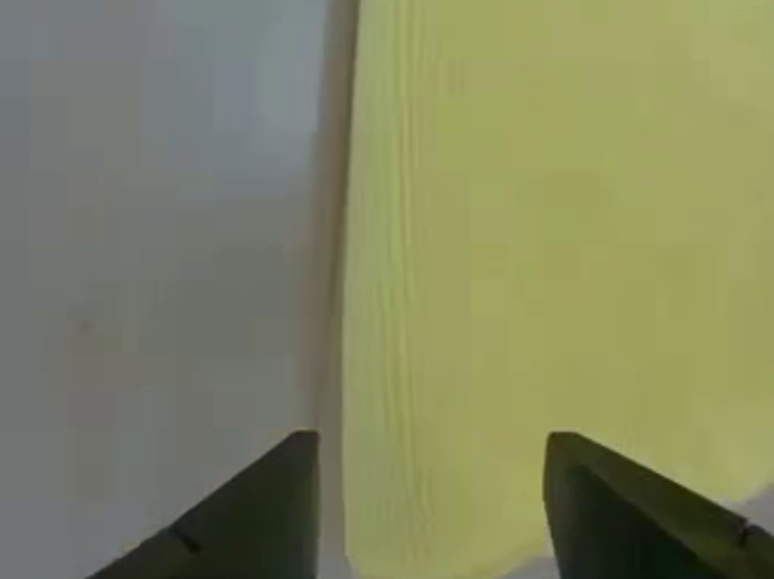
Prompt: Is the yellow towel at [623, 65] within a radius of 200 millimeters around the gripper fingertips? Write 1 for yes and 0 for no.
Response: 1

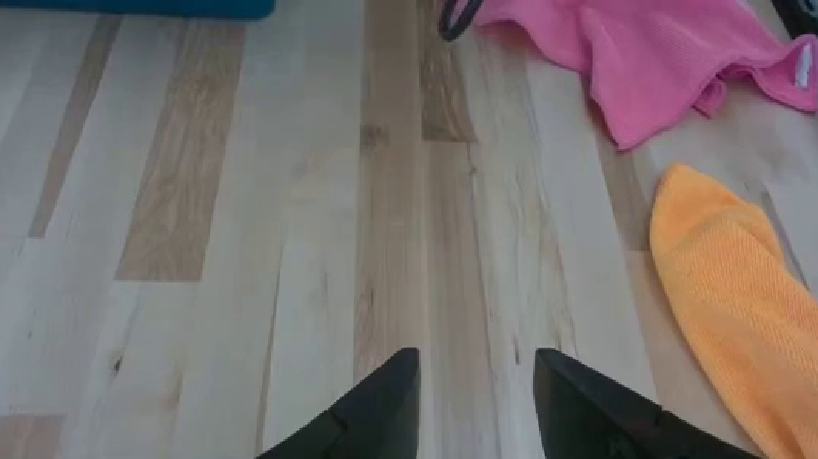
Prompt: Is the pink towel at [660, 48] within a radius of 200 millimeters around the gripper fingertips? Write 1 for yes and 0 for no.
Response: 0

